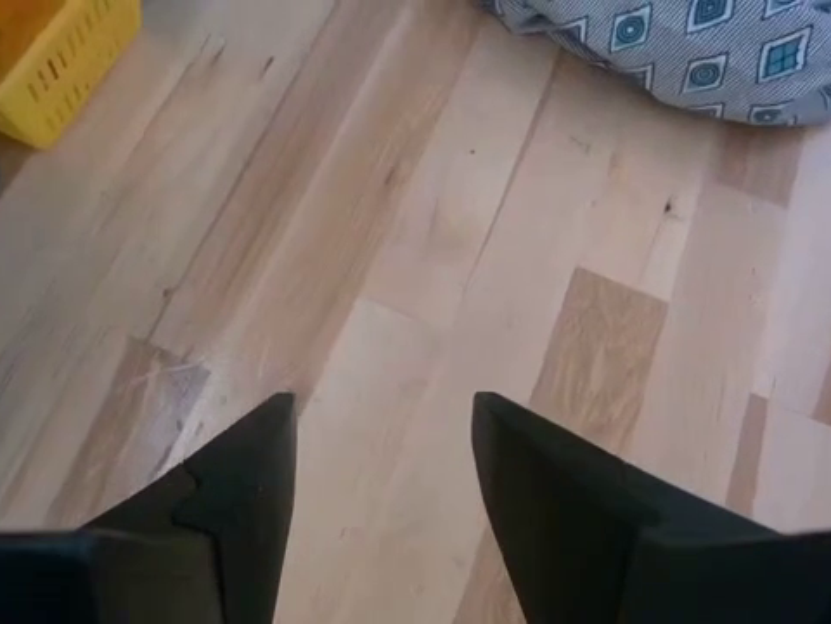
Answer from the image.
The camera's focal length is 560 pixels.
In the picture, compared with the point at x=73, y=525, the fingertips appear higher.
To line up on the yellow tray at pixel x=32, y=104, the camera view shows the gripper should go up.
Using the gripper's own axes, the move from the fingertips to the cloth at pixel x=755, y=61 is 0.174 metres right, 0.079 metres up and 0.176 metres forward.
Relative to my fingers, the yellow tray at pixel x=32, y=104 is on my left.
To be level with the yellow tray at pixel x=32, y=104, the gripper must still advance 0.162 metres.
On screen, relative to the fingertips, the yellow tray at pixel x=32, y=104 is higher.
